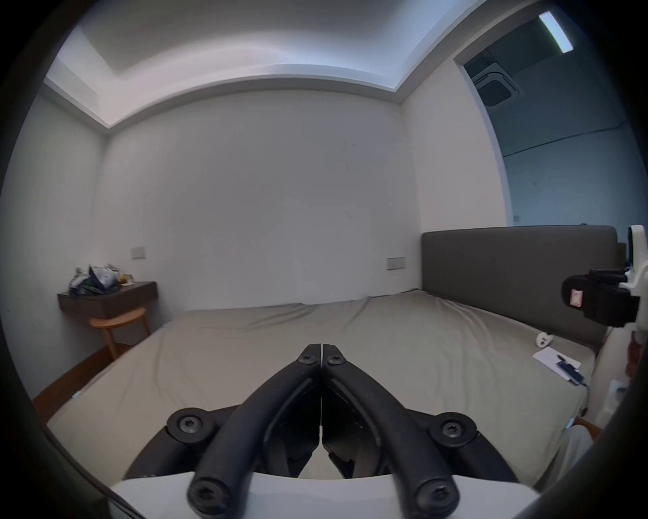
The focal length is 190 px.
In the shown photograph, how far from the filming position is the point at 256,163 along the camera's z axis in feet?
4.188

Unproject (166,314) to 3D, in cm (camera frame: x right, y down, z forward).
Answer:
(-131.9, 45.1, 120.9)

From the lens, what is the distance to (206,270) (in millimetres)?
1262

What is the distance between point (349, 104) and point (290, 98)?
531mm

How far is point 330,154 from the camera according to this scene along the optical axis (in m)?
1.377

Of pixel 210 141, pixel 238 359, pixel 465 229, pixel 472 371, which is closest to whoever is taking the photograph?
pixel 472 371

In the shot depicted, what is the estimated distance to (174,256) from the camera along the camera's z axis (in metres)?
1.202

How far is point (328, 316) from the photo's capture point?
1160 mm

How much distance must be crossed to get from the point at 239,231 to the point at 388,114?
1718mm

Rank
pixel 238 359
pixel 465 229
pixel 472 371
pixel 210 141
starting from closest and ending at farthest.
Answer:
pixel 472 371 → pixel 238 359 → pixel 465 229 → pixel 210 141

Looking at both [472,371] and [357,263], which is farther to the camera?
[357,263]

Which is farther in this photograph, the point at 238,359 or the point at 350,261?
the point at 350,261

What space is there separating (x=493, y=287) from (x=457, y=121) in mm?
1149

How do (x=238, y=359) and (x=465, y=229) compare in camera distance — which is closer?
(x=238, y=359)

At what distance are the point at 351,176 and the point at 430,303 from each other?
44.15 inches

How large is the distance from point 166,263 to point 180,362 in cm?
96.8

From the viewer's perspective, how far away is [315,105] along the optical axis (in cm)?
131.7

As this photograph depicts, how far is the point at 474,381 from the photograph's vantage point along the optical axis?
40.9 cm

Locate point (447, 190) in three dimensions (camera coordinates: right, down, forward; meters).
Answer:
(0.924, -0.531, 1.196)

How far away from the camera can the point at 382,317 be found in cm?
107.2

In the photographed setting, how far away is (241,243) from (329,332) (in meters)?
0.873

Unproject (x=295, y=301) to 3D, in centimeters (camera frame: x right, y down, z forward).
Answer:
(-21.6, 30.5, 140.2)

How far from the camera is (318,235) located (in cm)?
140.3
